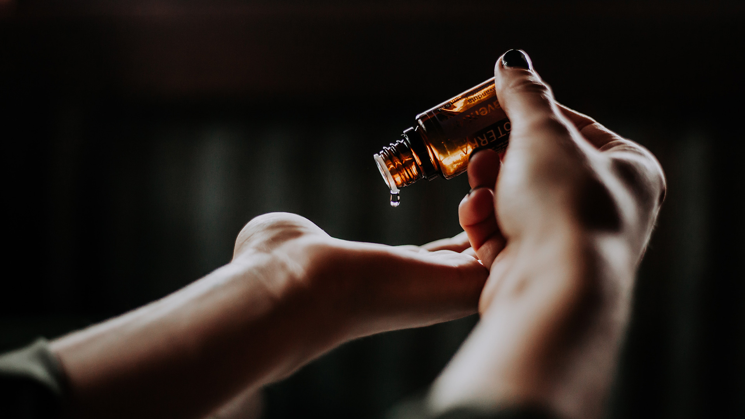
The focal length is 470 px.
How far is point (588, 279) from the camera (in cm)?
12.1
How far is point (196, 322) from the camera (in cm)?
15.5
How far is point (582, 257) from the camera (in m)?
0.126
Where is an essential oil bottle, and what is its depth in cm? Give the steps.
Position in the image: (445, 139)
Edge pixels: (383, 179), (498, 104)
Size in the image = sqrt((498 - 383)^2 + (179 - 104)^2) = 137 px
True size ≈ 5.7 cm
Depth = focal length * true size / size in the image = 470 * 5.7 / 137 = 19.6 cm
